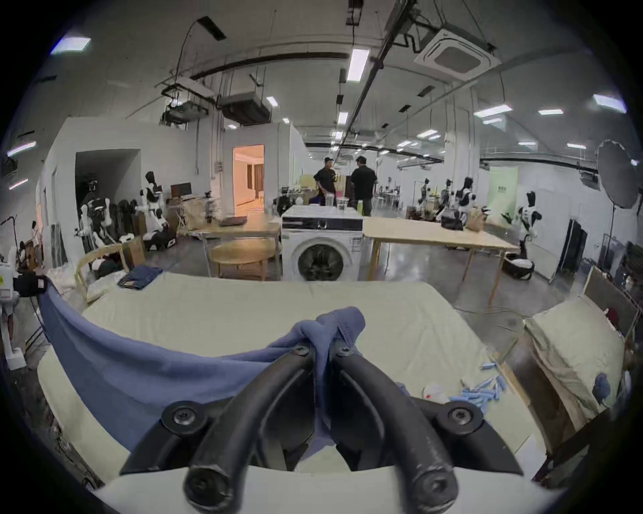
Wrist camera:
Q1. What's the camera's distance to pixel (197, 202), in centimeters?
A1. 136.7 cm

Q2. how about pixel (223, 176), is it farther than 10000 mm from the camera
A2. no

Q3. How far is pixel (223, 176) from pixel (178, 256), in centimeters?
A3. 414.5 cm

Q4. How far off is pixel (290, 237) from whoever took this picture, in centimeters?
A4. 134.2 cm

